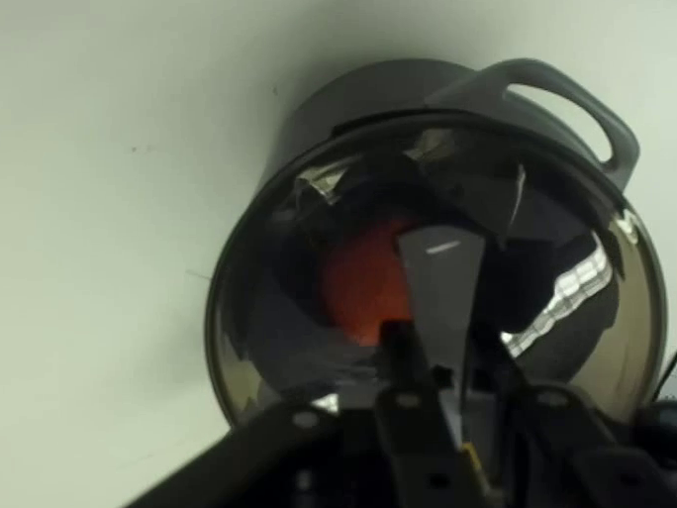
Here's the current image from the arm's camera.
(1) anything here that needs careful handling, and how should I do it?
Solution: Hold the clear lid firmly by its knob and keep it level, since it looks like glass.
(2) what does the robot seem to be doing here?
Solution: It looks like it's putting the lid on the pot or taking it off.
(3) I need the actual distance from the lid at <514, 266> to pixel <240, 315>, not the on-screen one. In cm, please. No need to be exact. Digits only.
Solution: 7
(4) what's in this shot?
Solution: A dark gripper is over a grey pot with a see-through lid, with something reddish-orange visible through it, on a pale surface.
